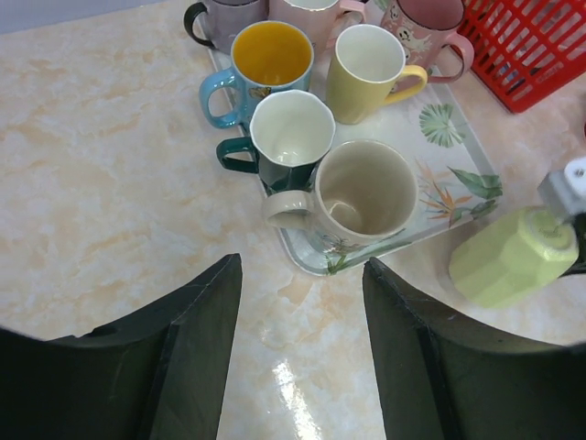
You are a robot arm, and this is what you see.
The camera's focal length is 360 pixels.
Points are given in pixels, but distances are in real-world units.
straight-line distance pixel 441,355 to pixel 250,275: 36.4 centimetres
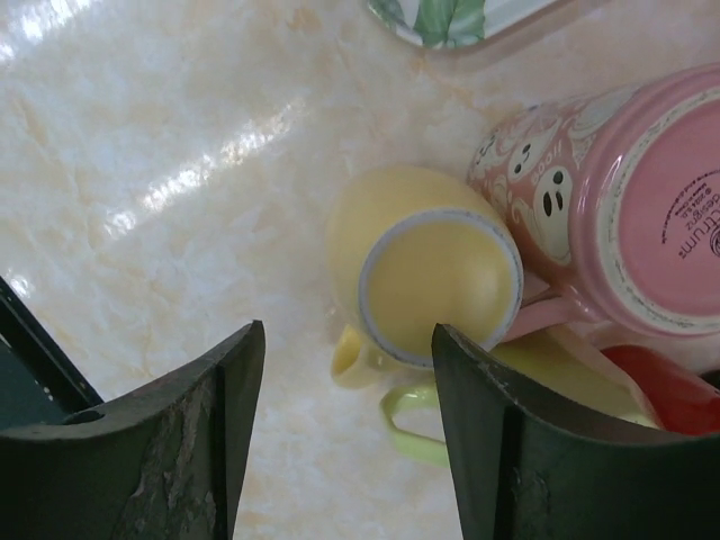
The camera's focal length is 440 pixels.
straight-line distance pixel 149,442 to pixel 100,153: 20.9 centimetres
